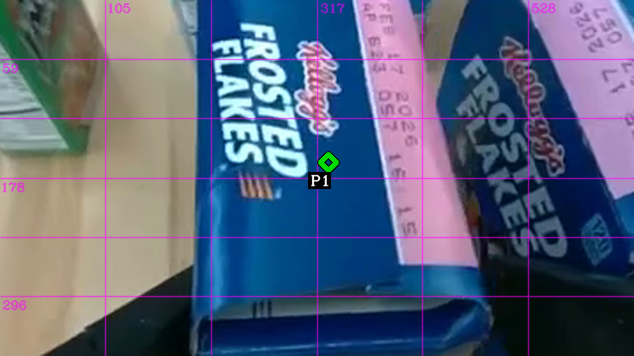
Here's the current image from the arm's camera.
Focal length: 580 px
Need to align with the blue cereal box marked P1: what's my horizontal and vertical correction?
6 mm left, 31 mm up
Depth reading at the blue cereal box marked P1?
about 81 mm
